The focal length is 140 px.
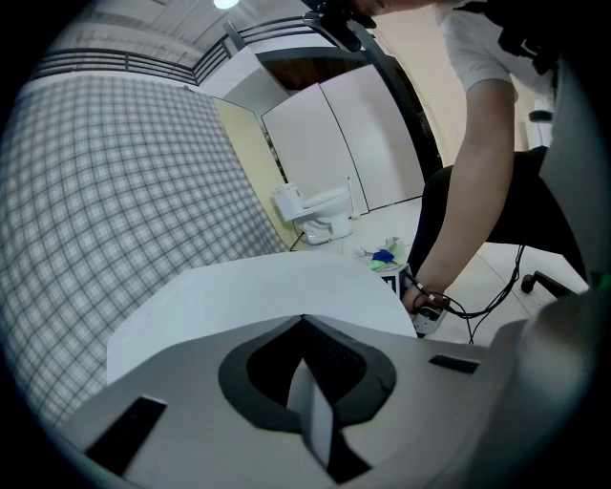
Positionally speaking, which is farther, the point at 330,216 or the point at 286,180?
the point at 286,180

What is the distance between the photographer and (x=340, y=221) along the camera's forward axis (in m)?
1.306

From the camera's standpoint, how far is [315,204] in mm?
1243

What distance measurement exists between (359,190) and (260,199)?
1.128 m

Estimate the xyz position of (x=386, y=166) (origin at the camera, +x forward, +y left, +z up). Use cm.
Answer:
(141.6, -92.2, 87.7)

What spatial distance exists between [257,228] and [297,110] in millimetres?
1620

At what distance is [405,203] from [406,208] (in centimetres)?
16.6

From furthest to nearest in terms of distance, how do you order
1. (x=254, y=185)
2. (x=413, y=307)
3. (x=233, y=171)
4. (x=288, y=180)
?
(x=288, y=180) → (x=254, y=185) → (x=233, y=171) → (x=413, y=307)

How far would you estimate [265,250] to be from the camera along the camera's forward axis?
1.129 m

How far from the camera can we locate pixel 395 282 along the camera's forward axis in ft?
0.817

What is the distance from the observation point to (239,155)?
42.93 inches

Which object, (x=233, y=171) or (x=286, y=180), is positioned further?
(x=286, y=180)

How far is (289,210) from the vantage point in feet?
4.245

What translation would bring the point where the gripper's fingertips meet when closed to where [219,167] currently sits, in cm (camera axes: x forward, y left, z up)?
(75.6, 61.9, 58.9)

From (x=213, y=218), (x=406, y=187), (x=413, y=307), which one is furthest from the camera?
(x=406, y=187)

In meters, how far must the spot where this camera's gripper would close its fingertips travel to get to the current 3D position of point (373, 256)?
0.852

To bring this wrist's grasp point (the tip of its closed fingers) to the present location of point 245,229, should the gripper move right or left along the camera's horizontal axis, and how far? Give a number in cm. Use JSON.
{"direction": "left", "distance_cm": 43.3}

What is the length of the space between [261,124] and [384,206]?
192.6cm

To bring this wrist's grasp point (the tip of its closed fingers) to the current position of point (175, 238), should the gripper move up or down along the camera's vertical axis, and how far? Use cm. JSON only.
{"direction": "up", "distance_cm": 7.6}

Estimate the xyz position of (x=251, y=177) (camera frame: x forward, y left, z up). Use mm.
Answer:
(1195, 487, 597)

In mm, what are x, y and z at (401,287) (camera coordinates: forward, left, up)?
(252, -192, -88)

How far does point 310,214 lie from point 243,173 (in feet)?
2.298

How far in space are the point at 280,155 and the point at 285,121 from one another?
0.454 metres

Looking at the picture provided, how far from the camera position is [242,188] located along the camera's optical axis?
41.40 inches

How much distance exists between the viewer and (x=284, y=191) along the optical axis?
121.9 cm

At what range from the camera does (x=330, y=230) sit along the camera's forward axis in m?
1.373

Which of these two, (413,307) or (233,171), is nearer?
(413,307)
